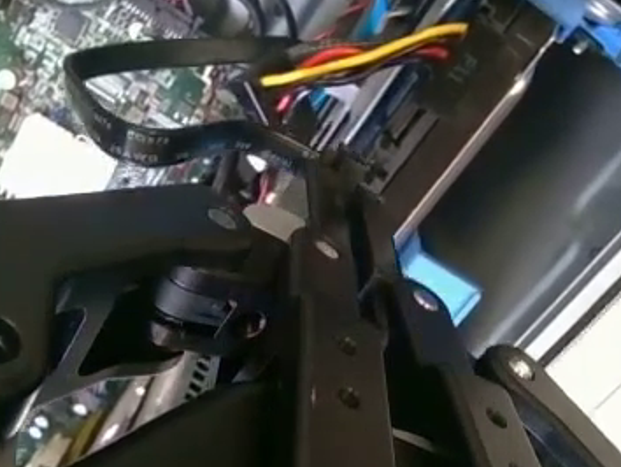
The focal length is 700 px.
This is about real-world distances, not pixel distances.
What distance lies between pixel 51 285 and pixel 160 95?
0.243m

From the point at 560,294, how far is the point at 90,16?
8.88 inches

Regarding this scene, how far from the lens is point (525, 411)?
0.106 meters

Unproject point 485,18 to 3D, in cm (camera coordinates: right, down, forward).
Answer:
(4.1, -5.1, 16.4)

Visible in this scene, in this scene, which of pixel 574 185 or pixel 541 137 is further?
pixel 541 137

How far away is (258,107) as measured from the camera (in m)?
0.161

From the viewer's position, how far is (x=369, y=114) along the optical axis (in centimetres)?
18.1

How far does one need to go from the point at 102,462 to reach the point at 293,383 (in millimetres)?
24

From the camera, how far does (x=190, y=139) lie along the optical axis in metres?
0.150

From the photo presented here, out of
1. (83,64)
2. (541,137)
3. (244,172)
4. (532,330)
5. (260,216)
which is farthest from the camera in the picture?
(244,172)

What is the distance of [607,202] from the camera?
192 millimetres

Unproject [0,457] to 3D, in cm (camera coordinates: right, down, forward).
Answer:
(-3.1, 2.3, 6.9)

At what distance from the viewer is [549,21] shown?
162 millimetres

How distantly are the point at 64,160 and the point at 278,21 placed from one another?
0.117 metres

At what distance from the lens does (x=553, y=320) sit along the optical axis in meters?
0.178

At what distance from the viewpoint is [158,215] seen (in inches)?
4.04

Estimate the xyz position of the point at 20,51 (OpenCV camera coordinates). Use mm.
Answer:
(-128, -80, 305)

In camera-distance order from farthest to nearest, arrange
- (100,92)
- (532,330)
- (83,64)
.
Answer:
(100,92) > (532,330) > (83,64)

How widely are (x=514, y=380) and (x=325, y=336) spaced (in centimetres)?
3.6

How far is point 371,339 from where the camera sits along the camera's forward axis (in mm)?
96

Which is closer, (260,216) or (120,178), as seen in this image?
(260,216)

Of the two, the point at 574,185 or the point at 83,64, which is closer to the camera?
the point at 83,64
